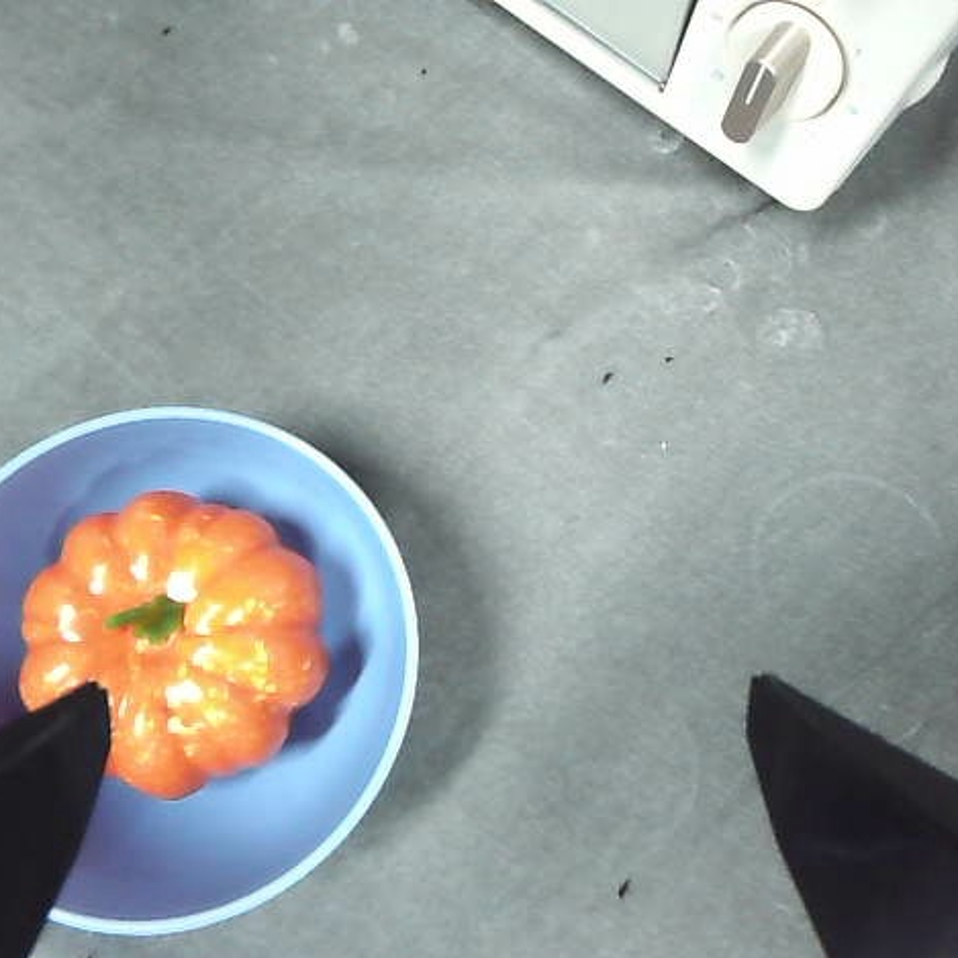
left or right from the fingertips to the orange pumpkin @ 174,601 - Left.
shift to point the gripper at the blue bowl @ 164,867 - Left by 7 cm, down by 11 cm.
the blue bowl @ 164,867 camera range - 25 cm.
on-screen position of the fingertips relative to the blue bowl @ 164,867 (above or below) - Above.
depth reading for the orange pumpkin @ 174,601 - 24 cm.
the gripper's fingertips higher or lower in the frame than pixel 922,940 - Higher.
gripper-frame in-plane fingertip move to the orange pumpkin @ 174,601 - Left by 7 cm, down by 4 cm.
